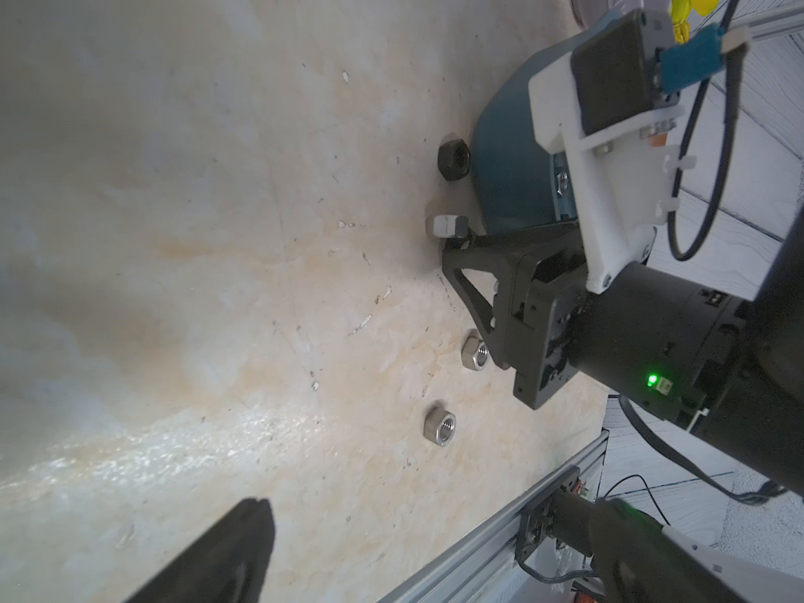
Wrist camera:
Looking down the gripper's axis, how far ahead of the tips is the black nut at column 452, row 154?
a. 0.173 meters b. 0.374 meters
a. 0.173 meters
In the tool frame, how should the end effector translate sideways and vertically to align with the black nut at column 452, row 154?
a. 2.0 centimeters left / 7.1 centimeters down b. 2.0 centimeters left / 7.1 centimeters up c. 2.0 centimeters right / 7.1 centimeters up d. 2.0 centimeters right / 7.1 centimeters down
c. 2.0 centimeters right / 7.1 centimeters up
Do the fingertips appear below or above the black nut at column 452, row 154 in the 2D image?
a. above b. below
b. below
